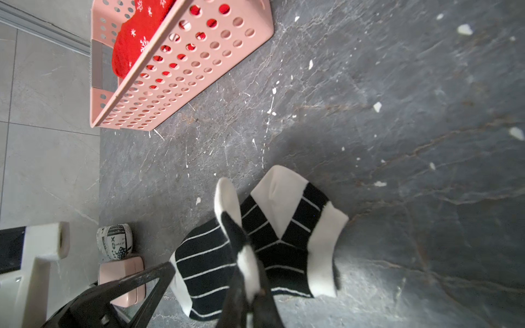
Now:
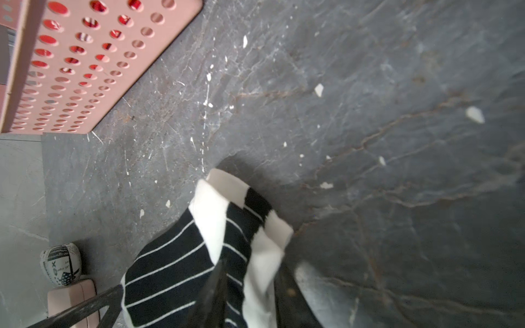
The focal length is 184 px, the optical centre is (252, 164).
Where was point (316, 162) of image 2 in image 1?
[371, 165]
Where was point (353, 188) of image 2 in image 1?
[405, 187]
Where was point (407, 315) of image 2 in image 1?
[450, 293]
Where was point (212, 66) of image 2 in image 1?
[277, 82]
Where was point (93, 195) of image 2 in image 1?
[150, 183]
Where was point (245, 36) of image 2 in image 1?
[311, 60]
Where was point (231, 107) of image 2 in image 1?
[294, 116]
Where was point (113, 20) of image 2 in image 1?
[207, 45]
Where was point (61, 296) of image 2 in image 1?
[115, 268]
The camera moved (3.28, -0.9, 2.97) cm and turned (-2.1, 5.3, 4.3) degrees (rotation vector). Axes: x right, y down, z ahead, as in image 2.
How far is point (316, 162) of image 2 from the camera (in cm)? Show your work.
In image 1: (371, 165)
Lens distortion: small
Corrected for the turn = (371, 165) rotated by (2.1, -5.3, -4.3) degrees = (348, 151)
Shift in x = 348 - 316 = 32 px
Pixels from centre = 348 - 252 = 96 px
Depth = (focal length * move right - pixels from centre * move ahead) / shift = (184 * 3.28 - 96 * 2.97) / 32 = (603.52 - 285.12) / 32 = 318.4 / 32 = 9.9 cm
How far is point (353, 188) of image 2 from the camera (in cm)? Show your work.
In image 1: (405, 187)
Lens distortion: small
Corrected for the turn = (405, 187) rotated by (2.1, -5.3, -4.3) degrees = (379, 169)
Shift in x = 379 - 353 = 26 px
Pixels from centre = 379 - 252 = 127 px
Depth = (focal length * move right - pixels from centre * move ahead) / shift = (184 * 3.28 - 127 * 2.97) / 26 = (603.52 - 377.19) / 26 = 226.33 / 26 = 8.7 cm
